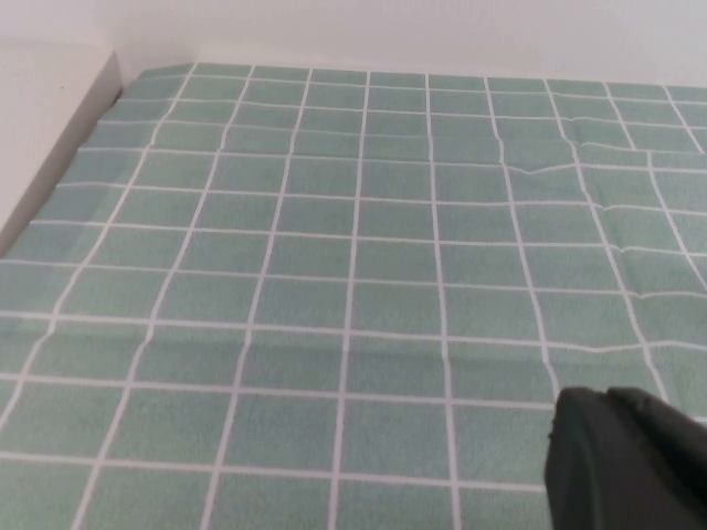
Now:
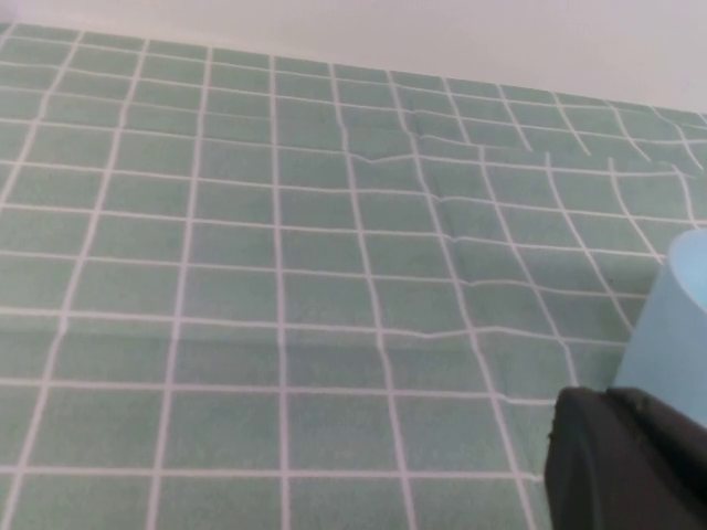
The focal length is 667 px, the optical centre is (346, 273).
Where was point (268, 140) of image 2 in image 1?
[426, 158]
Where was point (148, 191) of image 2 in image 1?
[317, 212]
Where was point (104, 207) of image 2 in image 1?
[279, 228]
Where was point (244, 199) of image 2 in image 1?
[404, 216]
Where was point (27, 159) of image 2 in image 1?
[212, 187]
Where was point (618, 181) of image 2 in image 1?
out of view
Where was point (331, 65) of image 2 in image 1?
[486, 79]
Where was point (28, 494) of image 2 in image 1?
[226, 486]
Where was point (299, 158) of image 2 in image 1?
[456, 173]
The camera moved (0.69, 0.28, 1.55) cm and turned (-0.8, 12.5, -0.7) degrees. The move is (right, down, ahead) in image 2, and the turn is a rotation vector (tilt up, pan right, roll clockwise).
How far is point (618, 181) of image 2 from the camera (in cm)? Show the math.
In image 1: out of view, so can't triangulate
Estimated depth ≈ 51.1 cm
